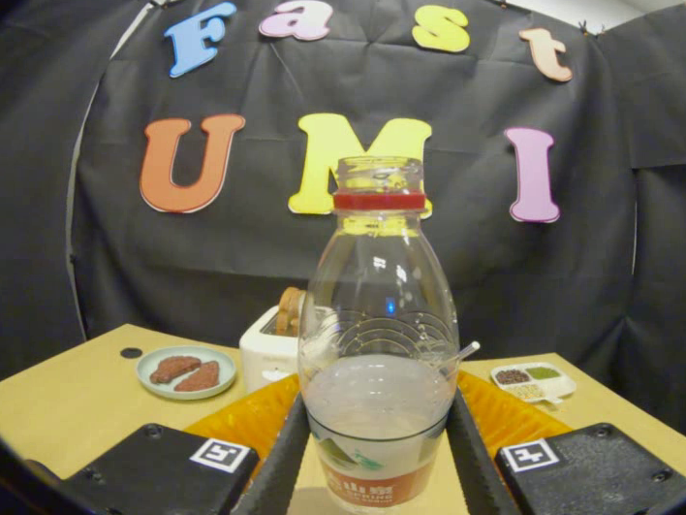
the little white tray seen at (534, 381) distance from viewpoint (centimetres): 48.5
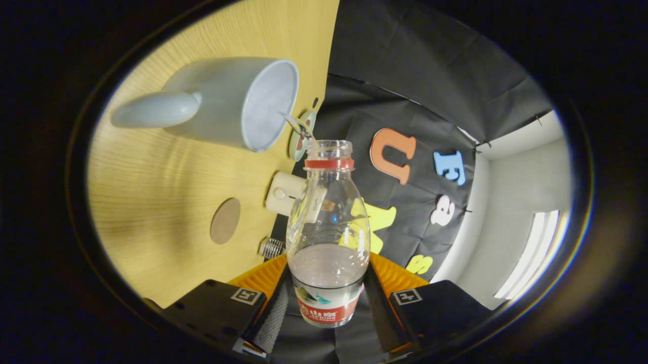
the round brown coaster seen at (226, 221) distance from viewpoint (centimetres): 23.6
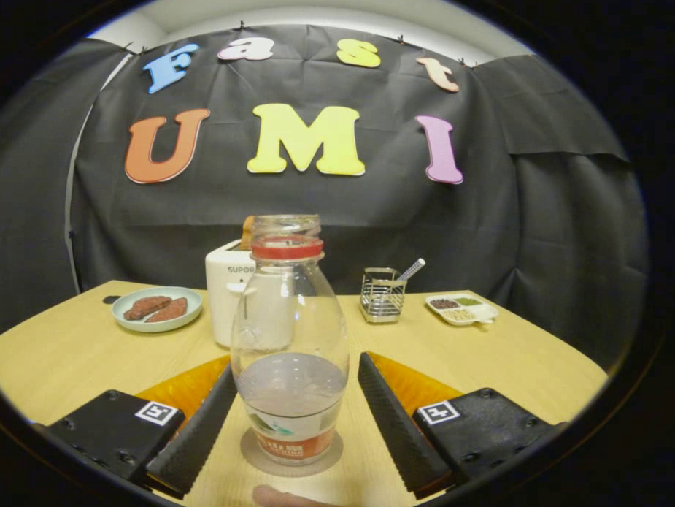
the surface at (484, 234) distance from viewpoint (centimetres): 77.8
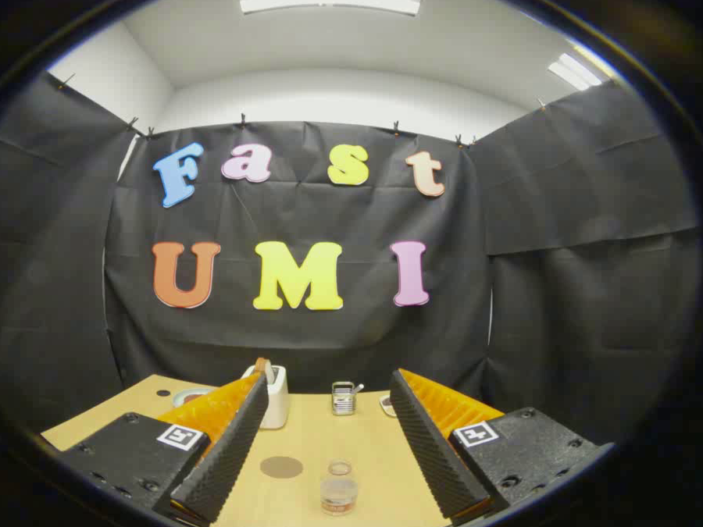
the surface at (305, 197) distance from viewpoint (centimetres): 103.3
